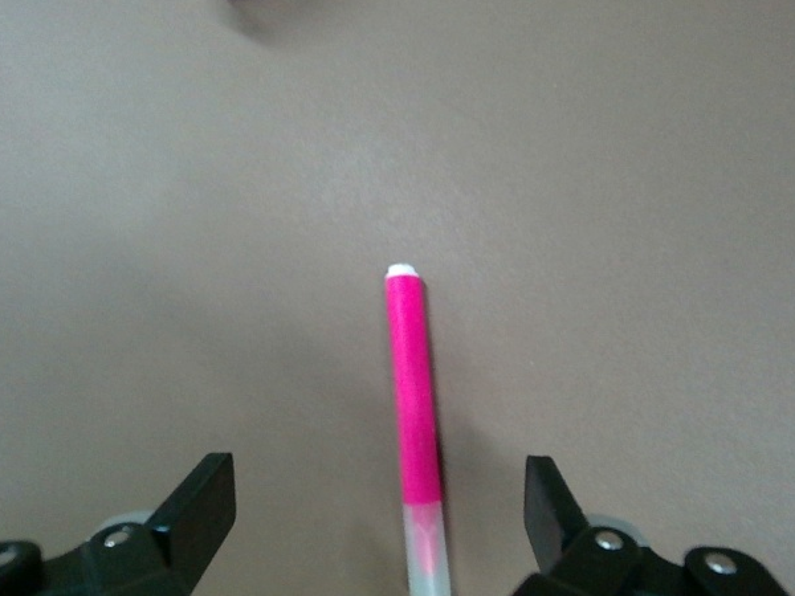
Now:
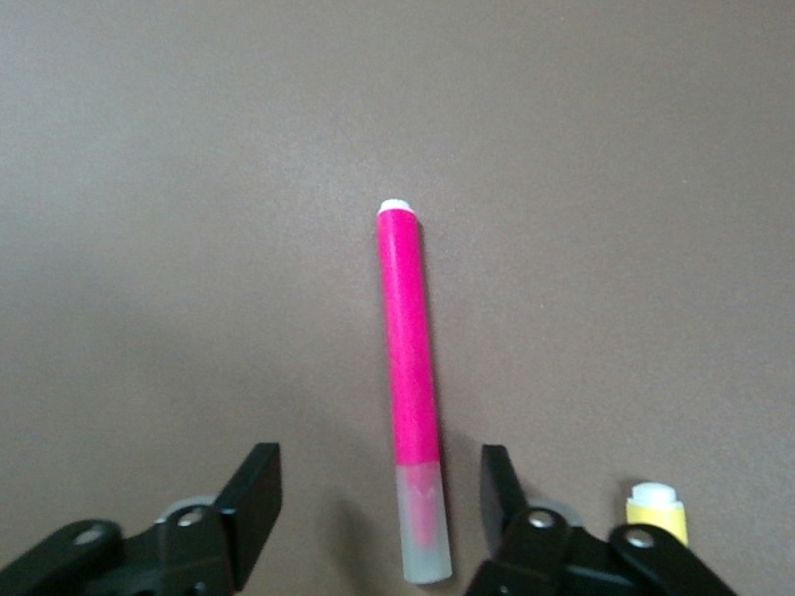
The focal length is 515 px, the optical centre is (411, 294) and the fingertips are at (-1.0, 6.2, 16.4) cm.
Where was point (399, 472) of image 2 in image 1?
[405, 509]
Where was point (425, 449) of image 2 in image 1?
[429, 490]
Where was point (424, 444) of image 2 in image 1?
[428, 485]
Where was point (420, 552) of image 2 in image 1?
[424, 581]
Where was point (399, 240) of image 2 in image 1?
[405, 303]
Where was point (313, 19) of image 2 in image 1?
[325, 80]
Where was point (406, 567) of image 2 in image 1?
[412, 592]
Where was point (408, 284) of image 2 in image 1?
[413, 342]
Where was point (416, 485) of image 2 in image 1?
[421, 523]
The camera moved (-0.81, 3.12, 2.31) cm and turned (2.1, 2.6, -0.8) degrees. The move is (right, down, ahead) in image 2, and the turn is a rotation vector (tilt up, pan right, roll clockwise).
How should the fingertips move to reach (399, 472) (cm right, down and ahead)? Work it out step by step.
In image 1: (405, 509)
Lens distortion: small
Without the rotation = (405, 509) rotated by (-2.1, -2.6, 0.8) degrees = (378, 532)
Shift in y = 532 - 472 = 60 px
Pixels from centre = 532 - 294 = 238 px
Depth = (focal length · move down - pixels from centre · move ahead) / shift = (515 · 3.12 - 238 · 2.31) / 60 = (1606.8 - 549.78) / 60 = 1057.02 / 60 = 17.6 cm
Right of the camera = (x - centre x) · depth / focal length = (399 - 411) · 17.6 / 515 = -0.4 cm
Down from the camera = (y - centre y) · depth / focal length = (472 - 294) · 17.6 / 515 = 6.1 cm
Offset = (right, down, depth) - fingertips = (-0.4, 6.1, 17.6) - (-1.0, 6.2, 16.4) = (0.6, -0.1, 1.2) cm
Between the fingers? maybe
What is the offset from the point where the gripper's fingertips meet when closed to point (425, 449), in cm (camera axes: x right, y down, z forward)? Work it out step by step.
In image 1: (429, 490)
Lens distortion: small
Without the rotation = (429, 490) rotated by (-2.1, -2.6, 0.8) degrees = (403, 512)
Shift in y = 512 - 449 = 63 px
Pixels from centre = 512 - 294 = 218 px
Depth = (focal length · move down - pixels from centre · move ahead) / shift = (515 · 3.12 - 218 · 2.31) / 63 = (1606.8 - 503.58) / 63 = 1103.22 / 63 = 17.5 cm
Right of the camera = (x - centre x) · depth / focal length = (425 - 411) · 17.5 / 515 = 0.5 cm
Down from the camera = (y - centre y) · depth / focal length = (449 - 294) · 17.5 / 515 = 5.3 cm
Offset = (right, down, depth) - fingertips = (0.5, 5.3, 17.5) - (-1.0, 6.2, 16.4) = (1.5, -0.9, 1.1) cm
Between the fingers? maybe
